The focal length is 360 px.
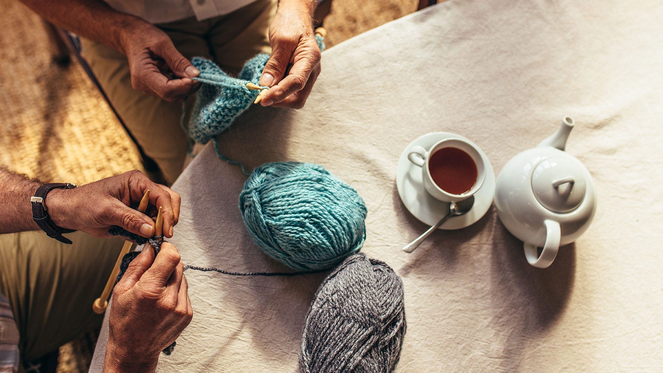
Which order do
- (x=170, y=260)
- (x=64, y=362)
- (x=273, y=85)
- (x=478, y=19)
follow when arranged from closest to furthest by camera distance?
(x=170, y=260), (x=273, y=85), (x=478, y=19), (x=64, y=362)

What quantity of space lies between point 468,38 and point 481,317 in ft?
2.00

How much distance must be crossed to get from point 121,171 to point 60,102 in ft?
1.46

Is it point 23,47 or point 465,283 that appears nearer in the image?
point 465,283

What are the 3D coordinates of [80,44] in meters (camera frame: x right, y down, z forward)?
(-0.83, -0.47, 1.20)

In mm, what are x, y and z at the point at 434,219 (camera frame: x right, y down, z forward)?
(204, 67, 726)

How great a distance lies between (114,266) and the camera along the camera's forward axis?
93 cm

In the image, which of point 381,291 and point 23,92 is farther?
point 23,92

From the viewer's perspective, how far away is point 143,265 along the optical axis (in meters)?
0.61

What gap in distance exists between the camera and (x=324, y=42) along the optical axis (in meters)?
1.76

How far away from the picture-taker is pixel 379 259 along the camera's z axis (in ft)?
2.32

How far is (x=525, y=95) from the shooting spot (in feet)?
2.66

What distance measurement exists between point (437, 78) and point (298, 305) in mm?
567

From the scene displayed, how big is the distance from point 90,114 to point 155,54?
38.7 inches

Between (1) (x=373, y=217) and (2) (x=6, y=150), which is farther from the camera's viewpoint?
(2) (x=6, y=150)

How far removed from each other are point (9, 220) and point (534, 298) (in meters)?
1.06

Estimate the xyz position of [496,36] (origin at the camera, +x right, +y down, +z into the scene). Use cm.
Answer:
(38, -35, 85)

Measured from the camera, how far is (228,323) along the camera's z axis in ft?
2.16

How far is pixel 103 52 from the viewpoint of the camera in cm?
102

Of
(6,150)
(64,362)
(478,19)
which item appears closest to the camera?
(478,19)

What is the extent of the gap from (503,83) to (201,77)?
0.66 meters

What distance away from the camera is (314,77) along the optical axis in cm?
76

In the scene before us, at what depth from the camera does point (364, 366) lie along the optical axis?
0.58 metres
